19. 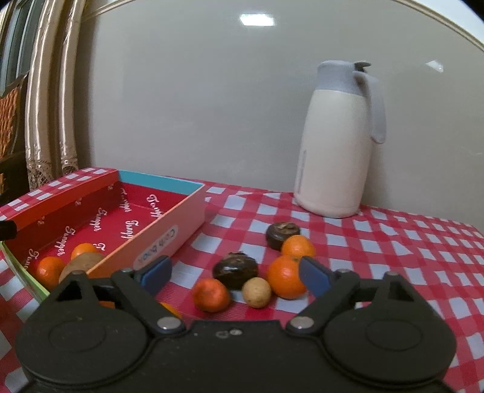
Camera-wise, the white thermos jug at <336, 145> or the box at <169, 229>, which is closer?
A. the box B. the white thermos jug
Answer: A. the box
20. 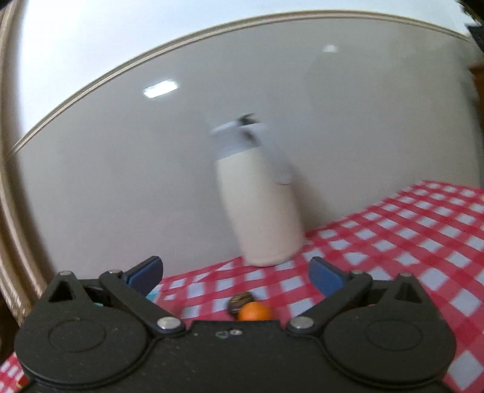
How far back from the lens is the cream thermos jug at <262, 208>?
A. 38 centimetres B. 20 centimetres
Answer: A. 38 centimetres
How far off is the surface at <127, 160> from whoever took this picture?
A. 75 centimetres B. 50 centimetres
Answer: B. 50 centimetres
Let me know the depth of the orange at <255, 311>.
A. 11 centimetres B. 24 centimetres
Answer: B. 24 centimetres
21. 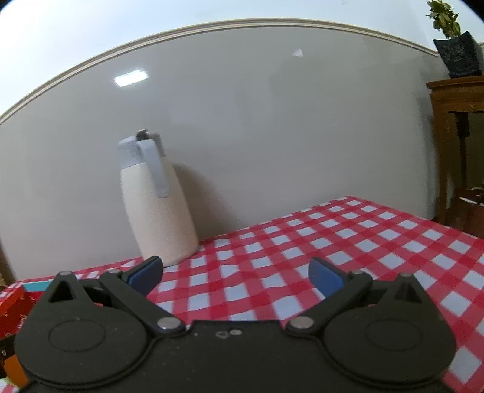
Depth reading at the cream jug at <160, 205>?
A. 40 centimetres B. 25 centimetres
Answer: A. 40 centimetres
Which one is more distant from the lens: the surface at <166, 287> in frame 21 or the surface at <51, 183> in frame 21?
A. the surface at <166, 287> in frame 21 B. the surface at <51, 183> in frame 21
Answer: B. the surface at <51, 183> in frame 21
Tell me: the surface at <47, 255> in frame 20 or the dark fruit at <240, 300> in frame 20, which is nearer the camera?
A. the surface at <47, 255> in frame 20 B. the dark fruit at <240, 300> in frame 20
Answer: B. the dark fruit at <240, 300> in frame 20
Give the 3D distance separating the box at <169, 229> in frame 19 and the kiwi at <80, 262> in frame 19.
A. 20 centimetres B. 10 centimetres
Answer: B. 10 centimetres
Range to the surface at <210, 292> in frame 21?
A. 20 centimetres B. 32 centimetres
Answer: B. 32 centimetres
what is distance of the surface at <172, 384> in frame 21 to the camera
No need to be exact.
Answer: 3 centimetres
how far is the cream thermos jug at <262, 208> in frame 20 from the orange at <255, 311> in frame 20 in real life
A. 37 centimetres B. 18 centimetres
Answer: B. 18 centimetres
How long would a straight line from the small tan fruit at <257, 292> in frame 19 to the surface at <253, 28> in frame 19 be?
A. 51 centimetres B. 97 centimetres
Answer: A. 51 centimetres
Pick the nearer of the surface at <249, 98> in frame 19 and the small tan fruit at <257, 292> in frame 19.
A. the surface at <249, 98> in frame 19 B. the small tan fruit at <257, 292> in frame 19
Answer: B. the small tan fruit at <257, 292> in frame 19
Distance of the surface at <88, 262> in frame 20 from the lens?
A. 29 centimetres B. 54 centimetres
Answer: B. 54 centimetres
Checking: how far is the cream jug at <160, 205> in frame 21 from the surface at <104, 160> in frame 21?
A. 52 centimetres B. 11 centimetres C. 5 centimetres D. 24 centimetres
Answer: D. 24 centimetres
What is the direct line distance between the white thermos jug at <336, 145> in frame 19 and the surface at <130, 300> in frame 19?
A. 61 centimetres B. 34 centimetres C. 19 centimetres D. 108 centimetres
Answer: B. 34 centimetres
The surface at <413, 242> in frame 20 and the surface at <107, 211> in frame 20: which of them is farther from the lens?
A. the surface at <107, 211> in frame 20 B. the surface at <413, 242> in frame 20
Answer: A. the surface at <107, 211> in frame 20
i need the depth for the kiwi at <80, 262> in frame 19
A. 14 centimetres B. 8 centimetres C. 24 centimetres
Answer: A. 14 centimetres
